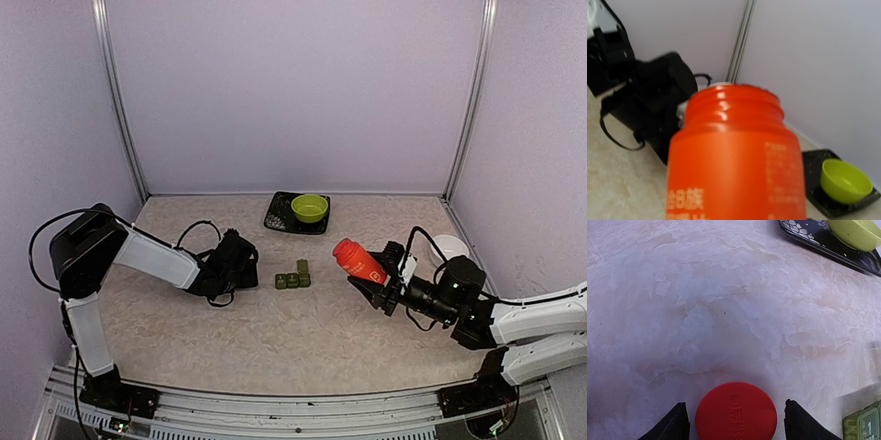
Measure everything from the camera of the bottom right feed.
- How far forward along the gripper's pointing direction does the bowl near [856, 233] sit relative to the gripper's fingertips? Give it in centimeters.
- Approx. 13 centimeters
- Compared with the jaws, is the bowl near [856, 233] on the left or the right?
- Right
